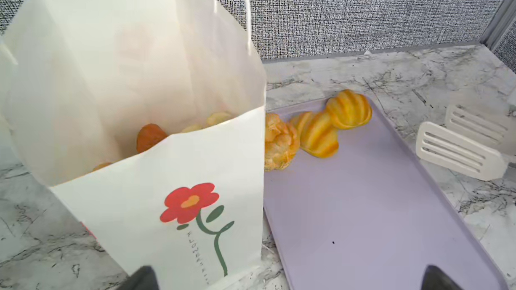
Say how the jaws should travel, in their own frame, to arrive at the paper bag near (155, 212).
left 7.6 cm, down 3.4 cm, forward 6.4 cm

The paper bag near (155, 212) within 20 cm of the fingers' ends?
yes

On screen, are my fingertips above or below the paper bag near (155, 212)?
below

